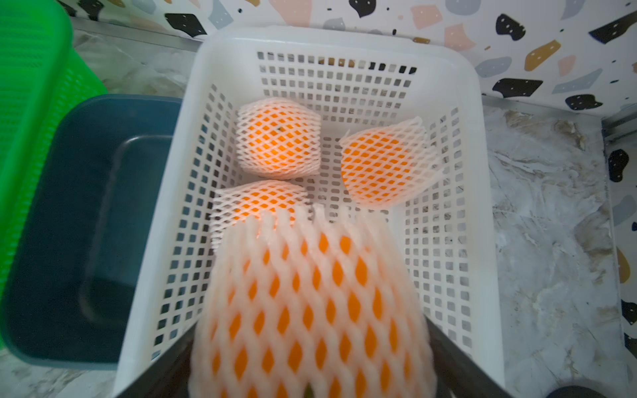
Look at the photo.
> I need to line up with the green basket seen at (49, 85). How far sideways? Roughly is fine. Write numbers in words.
left: ten inches
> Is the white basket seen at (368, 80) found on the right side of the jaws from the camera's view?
yes
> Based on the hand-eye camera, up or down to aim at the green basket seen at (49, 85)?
up
